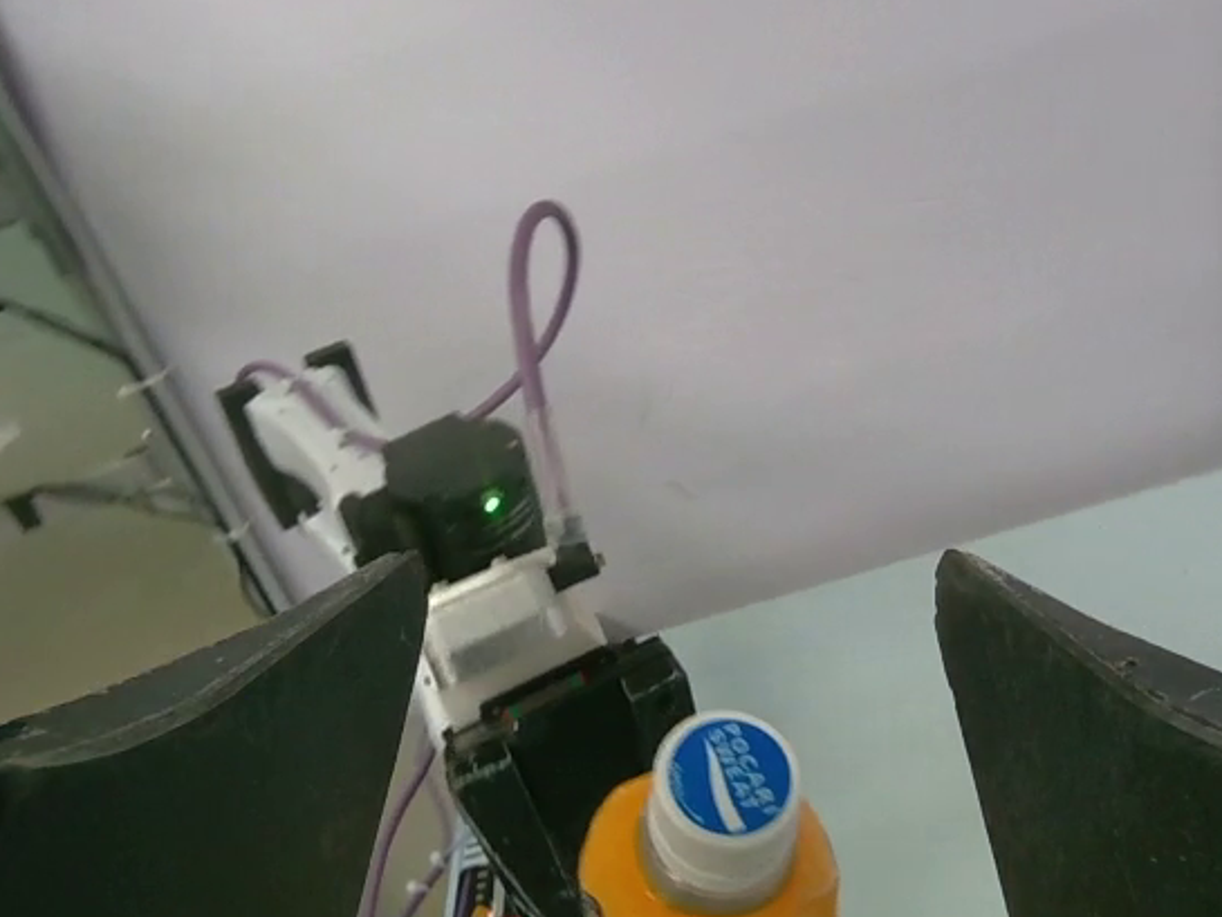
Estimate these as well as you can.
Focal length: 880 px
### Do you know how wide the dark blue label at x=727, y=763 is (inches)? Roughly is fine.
1 in

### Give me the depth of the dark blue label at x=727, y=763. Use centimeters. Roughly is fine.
18 cm

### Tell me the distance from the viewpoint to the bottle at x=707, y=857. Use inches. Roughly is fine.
7 in

